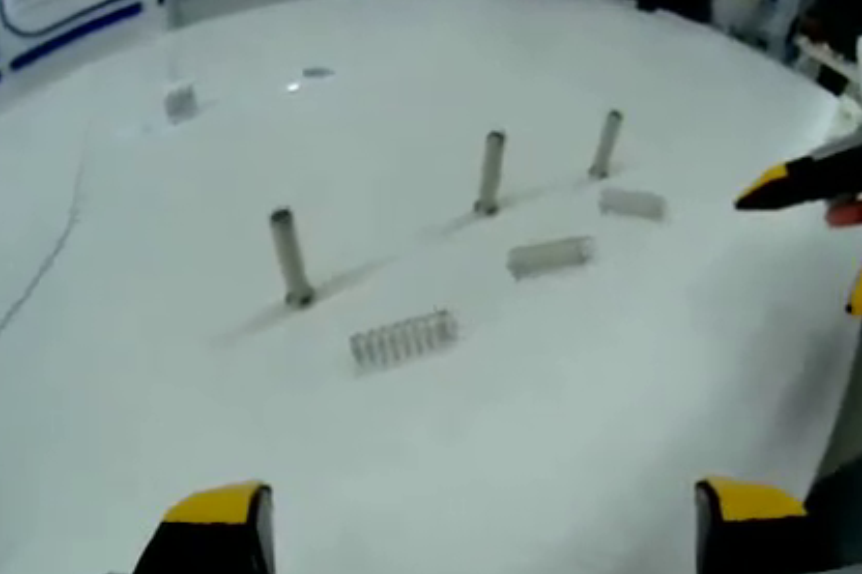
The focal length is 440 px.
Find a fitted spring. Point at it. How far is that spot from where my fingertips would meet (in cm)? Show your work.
Where the fingertips would meet: pixel (490, 489), depth: about 11.6 cm
Fitted spring: pixel (417, 336), depth: about 22.2 cm
Forward = object depth - fingertip depth = 22.2 - 11.6 = 10.6 cm
Right of the fingertips: about -3.4 cm
Down from the fingertips: about -3.1 cm
Straight-line distance = sqrt(forward^2 + right^2 + down^2) = sqrt(10.6^2 + (-3.4)^2 + (-3.1)^2) = 11.6 cm
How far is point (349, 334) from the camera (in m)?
0.217
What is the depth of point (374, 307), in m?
0.231
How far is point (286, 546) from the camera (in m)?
0.142
